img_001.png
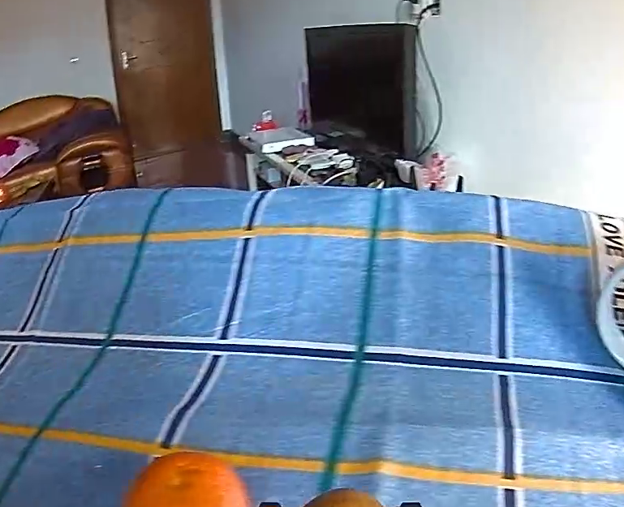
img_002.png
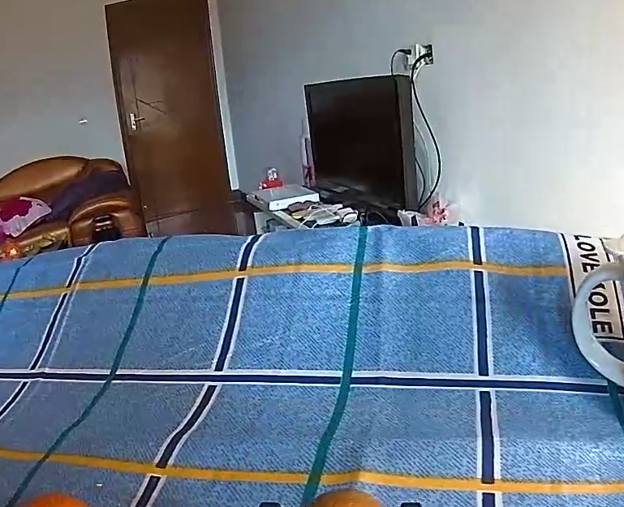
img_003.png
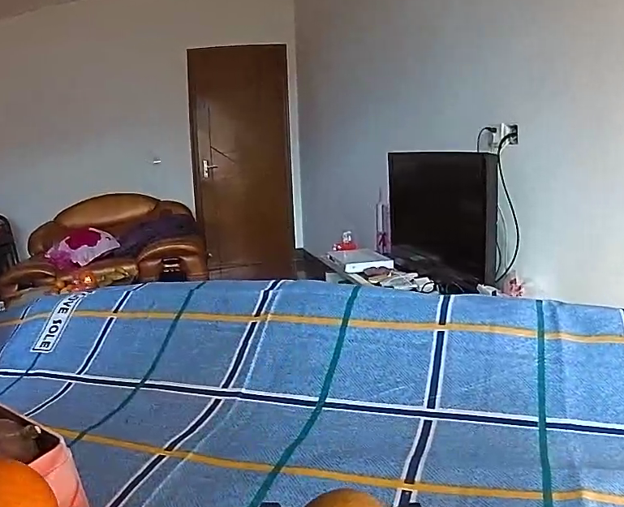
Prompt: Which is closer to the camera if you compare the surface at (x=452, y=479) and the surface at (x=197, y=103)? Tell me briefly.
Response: The surface at (x=452, y=479), I think.

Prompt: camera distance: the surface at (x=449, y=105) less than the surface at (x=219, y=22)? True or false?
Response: True.

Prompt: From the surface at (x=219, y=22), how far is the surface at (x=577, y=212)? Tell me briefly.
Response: 382.8cm

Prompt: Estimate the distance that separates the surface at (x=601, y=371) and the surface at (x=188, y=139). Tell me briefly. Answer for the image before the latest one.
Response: Just about 446.4cm.

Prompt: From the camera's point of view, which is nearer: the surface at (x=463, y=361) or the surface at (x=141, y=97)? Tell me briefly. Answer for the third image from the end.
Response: The surface at (x=463, y=361), it seems.

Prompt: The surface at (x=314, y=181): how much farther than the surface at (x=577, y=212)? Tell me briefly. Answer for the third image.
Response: by 280.8cm

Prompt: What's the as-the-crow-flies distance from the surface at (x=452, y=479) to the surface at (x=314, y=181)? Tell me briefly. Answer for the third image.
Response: Roughly 396.8cm.

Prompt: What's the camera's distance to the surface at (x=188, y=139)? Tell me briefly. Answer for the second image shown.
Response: Around 436.6cm.

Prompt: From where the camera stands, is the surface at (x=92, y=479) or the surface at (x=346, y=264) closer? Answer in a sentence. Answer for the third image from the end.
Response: The surface at (x=92, y=479) is nearer.

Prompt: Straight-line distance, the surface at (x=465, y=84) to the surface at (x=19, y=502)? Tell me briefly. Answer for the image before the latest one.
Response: About 149.9cm, straight-line.

